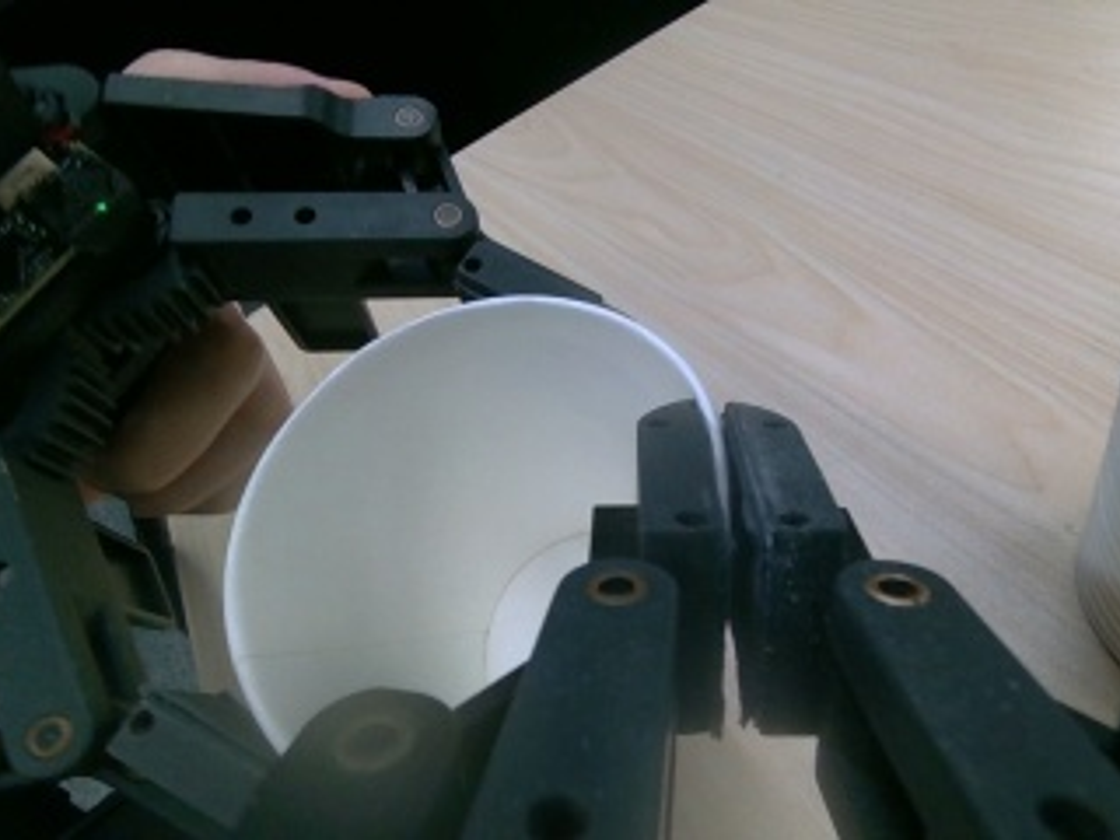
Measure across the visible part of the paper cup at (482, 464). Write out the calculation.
Actual size ~ 6.4 cm
Edges: (242, 689), (634, 324)
Size in the image = sqrt((634 - 242)**2 + (689 - 324)**2) = 536 px
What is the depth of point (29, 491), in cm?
10.9
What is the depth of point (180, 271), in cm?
12.7
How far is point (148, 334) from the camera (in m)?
0.128
